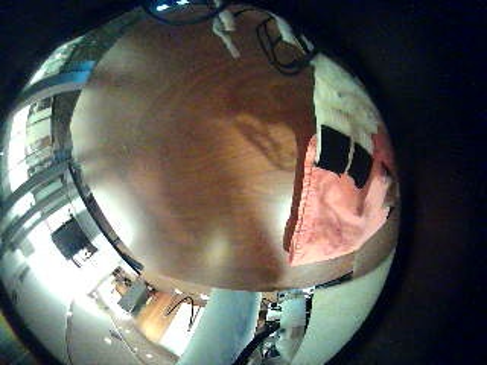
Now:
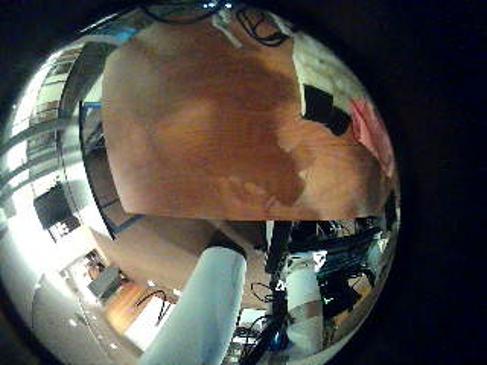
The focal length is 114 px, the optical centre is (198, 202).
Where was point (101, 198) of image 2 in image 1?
hidden
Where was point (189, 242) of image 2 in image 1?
hidden
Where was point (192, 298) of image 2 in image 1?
[215, 309]
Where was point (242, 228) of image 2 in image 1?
hidden
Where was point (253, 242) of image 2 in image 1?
hidden
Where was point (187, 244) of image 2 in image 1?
hidden
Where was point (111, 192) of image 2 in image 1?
hidden
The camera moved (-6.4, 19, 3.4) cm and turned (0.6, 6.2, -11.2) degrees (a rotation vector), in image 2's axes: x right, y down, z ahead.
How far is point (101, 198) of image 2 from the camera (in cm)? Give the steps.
In image 1: hidden, so can't triangulate
Depth by eye ≈ 187.6 cm
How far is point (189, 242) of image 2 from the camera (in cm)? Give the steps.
In image 1: hidden, so can't triangulate
Depth by eye ≈ 138.6 cm
